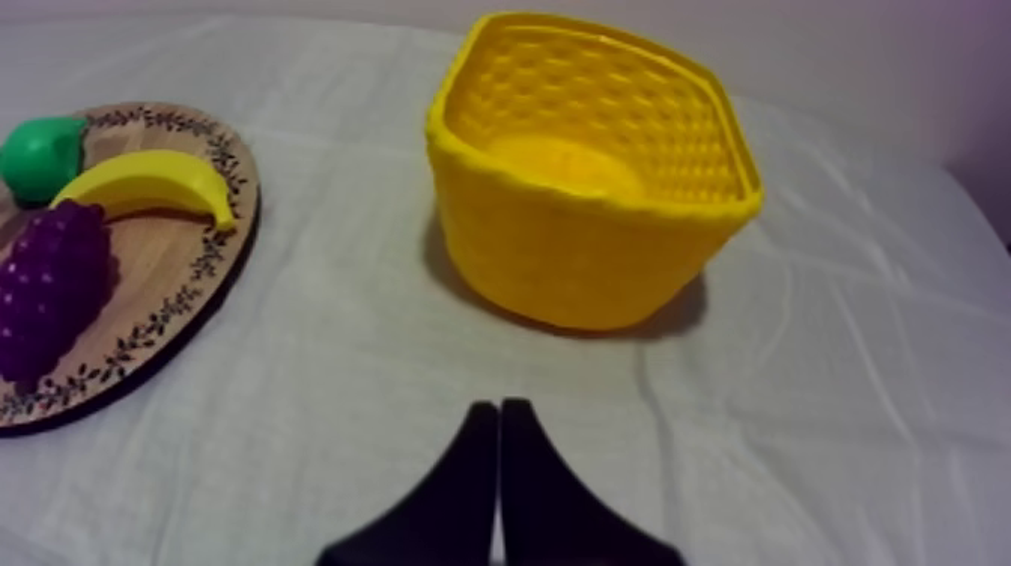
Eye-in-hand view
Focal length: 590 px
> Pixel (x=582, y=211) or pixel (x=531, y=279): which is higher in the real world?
Of pixel (x=582, y=211) and pixel (x=531, y=279), pixel (x=582, y=211) is higher.
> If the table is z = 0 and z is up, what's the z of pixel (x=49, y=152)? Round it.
Pixel (x=49, y=152) is 0.04 m above the table.
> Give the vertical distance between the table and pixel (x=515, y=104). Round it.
Measured up from the table, pixel (x=515, y=104) is at 0.03 m.
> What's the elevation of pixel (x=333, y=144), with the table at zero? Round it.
Pixel (x=333, y=144) is 0.00 m above the table.
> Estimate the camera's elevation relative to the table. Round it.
The lens's height over the table is 0.26 m.
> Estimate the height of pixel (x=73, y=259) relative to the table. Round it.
Relative to the table, the height of pixel (x=73, y=259) is 0.05 m.
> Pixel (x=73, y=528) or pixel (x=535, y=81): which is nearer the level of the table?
The one that's lower is pixel (x=73, y=528).
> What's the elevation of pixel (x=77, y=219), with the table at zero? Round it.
Relative to the table, the height of pixel (x=77, y=219) is 0.05 m.
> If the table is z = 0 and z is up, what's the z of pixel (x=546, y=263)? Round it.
Pixel (x=546, y=263) is 0.06 m above the table.
